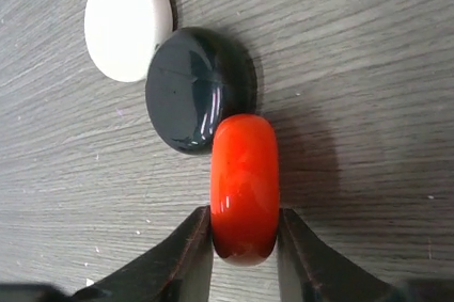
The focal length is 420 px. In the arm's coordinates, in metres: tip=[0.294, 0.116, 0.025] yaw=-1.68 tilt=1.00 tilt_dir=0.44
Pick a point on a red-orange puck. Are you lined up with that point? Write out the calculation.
Red-orange puck: pixel (246, 175)
Spot straight below the gripper: (270, 211)
Error right in the picture ~ 0.019 m, ignoring height (the point only appears left of the landing spot because of the viewpoint)
Error up in the picture ~ 0.018 m
Picture right, in the arm's axes = (cos(yaw), sin(yaw)) = (cos(-1.68), sin(-1.68)) = (-0.109, -0.994)
Picture up, in the arm's axes = (-sin(yaw), cos(yaw)) = (0.994, -0.109)
Move = error right * picture right + error up * picture up = 0.019 * (-0.109, -0.994) + 0.018 * (0.994, -0.109) = (0.016, -0.021) m
Goal = tip + move = (0.294, 0.116) + (0.016, -0.021) = (0.310, 0.095) m
Distance to move = sqrt(0.016**2 + (-0.021)**2) = 0.026 m
Lined up (within 0.02 m)? 0.026 >= 0.02, so no
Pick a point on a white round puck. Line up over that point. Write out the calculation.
White round puck: pixel (129, 17)
Spot straight below the gripper: (270, 211)
Error right in the picture ~ -0.055 m
Error up in the picture ~ 0.078 m
Picture right, in the arm's axes = (cos(yaw), sin(yaw)) = (cos(-1.68), sin(-1.68)) = (-0.109, -0.994)
Picture up, in the arm's axes = (-sin(yaw), cos(yaw)) = (0.994, -0.109)
Move = error right * picture right + error up * picture up = -0.055 * (-0.109, -0.994) + 0.078 * (0.994, -0.109) = (0.084, 0.046) m
Goal = tip + move = (0.294, 0.116) + (0.084, 0.046) = (0.378, 0.162) m
Distance to move = sqrt(0.084**2 + 0.046**2) = 0.096 m
Lined up to begin with (within 0.02 m)? 0.096 >= 0.02, so no
